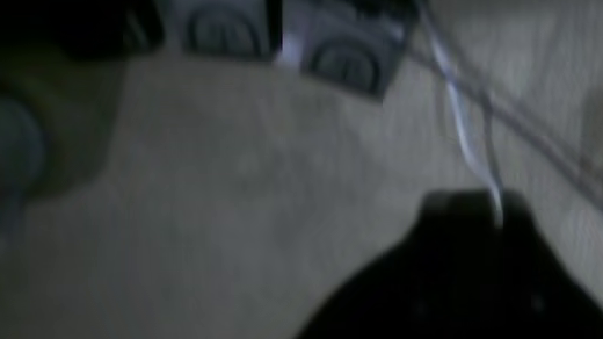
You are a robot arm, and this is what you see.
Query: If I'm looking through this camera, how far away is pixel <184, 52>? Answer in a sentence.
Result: The camera is 71.4 cm from pixel <184, 52>.
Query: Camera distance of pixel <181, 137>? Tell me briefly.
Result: Looks like 78.2 cm.
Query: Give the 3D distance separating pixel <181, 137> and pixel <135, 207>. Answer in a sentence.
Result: The distance is about 12.2 cm.
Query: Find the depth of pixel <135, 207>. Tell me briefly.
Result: About 84.4 cm.
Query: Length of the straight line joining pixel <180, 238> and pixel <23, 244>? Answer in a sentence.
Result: That's roughly 20.9 cm.
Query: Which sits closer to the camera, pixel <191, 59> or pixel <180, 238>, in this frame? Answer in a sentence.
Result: Pixel <191, 59> is closer to the camera.
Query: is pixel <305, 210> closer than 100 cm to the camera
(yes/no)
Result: Yes.
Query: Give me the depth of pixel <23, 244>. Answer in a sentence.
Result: It's about 91.4 cm away.
